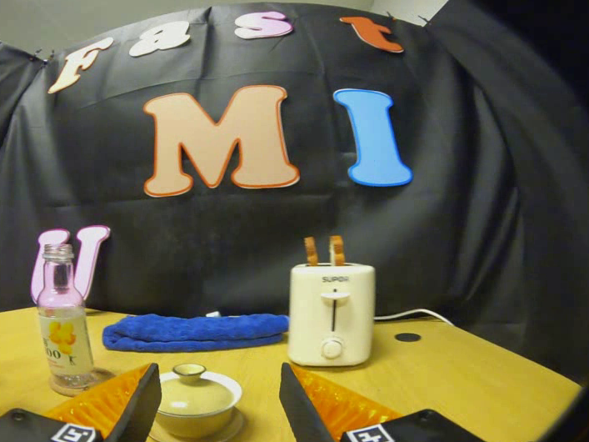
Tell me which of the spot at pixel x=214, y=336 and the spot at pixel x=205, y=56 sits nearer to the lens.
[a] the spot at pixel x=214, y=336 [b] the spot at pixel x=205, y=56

a

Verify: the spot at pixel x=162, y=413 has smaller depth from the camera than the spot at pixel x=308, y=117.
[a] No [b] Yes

b

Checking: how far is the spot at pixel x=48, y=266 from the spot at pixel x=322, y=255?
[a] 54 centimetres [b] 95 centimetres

a

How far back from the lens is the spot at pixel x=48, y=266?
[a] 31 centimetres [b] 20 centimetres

b

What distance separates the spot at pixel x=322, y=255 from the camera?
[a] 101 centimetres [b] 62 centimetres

b

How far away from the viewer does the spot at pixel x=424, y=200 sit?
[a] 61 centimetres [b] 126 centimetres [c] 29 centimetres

a

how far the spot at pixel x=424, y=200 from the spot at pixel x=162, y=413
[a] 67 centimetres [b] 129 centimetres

a

